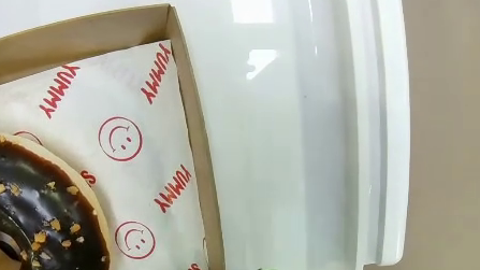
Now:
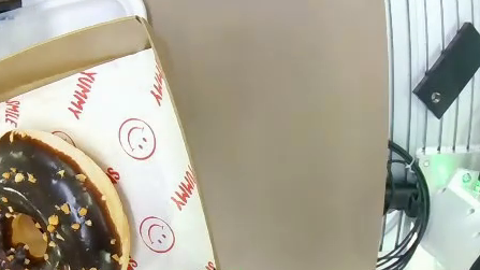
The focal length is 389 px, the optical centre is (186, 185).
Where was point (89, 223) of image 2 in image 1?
moved
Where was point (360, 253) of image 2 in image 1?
out of view
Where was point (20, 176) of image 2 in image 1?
moved
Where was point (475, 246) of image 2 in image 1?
out of view
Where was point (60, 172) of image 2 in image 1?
moved
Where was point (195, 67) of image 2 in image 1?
[462, 53]
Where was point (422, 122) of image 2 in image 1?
out of view
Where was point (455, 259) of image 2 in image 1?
out of view
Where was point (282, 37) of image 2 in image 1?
out of view
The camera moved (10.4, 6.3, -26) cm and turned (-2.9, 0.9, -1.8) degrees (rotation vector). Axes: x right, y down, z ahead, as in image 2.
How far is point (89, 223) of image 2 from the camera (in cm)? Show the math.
In image 1: it moved, so can't triangulate
Depth by eye ≈ 14.7 cm
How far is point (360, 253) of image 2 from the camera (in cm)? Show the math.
In image 1: out of view, so can't triangulate
Depth by eye ≈ 45.0 cm
